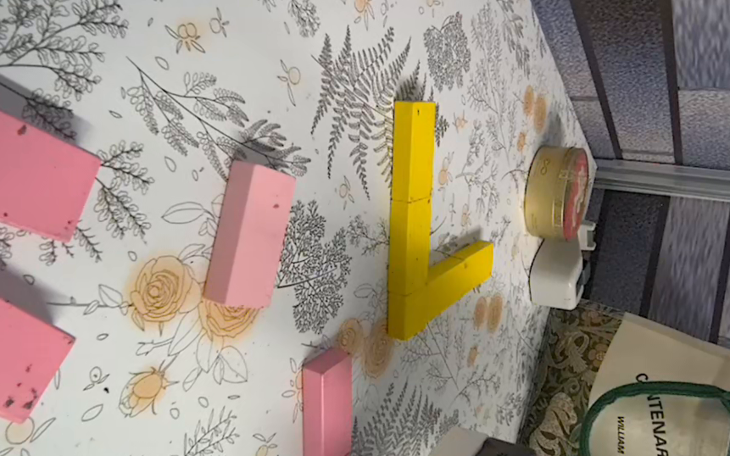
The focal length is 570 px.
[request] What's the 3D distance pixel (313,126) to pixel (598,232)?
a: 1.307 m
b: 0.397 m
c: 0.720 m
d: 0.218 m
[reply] c
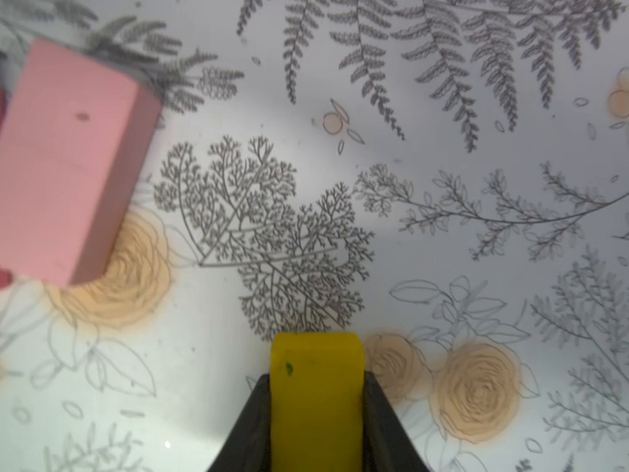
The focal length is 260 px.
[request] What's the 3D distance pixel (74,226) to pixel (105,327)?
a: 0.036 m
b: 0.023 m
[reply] a
